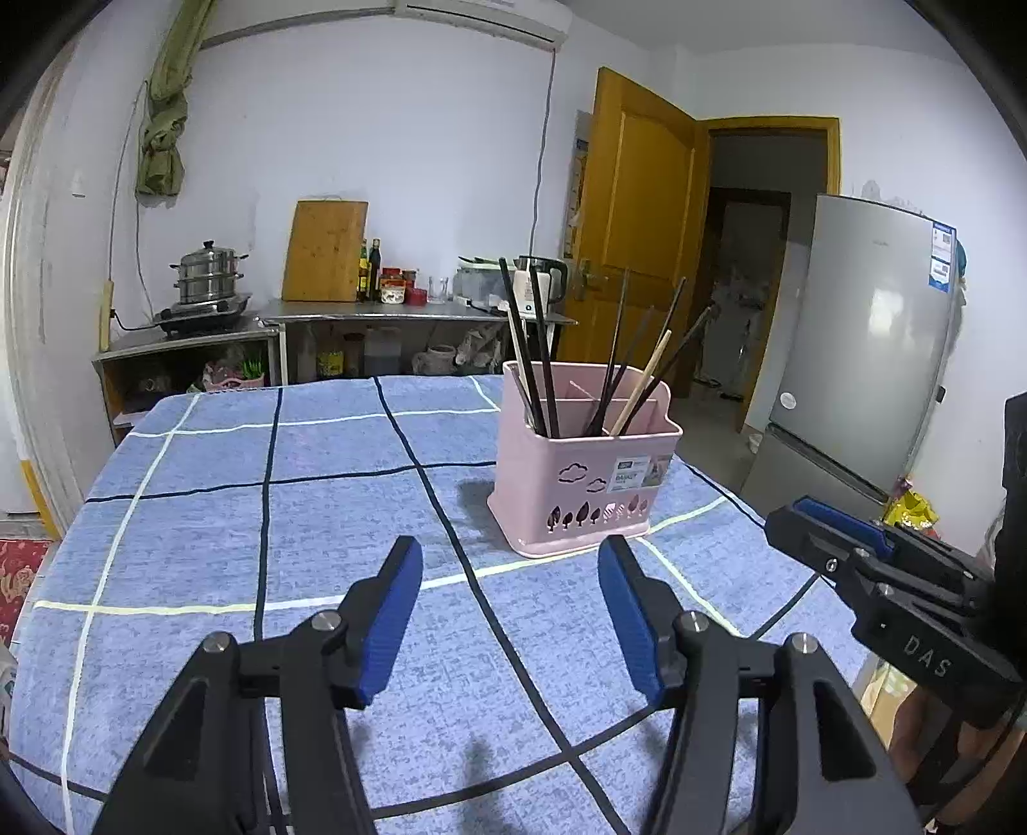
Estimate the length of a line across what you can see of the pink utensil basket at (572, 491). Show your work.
Actual size ≈ 17.6 cm
Edge pixels: (574, 550), (596, 365)
Size in the image = sqrt((596 - 574)^2 + (550 - 365)^2) = 186 px
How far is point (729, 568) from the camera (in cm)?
32.3
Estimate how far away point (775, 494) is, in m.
1.031
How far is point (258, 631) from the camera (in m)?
0.205
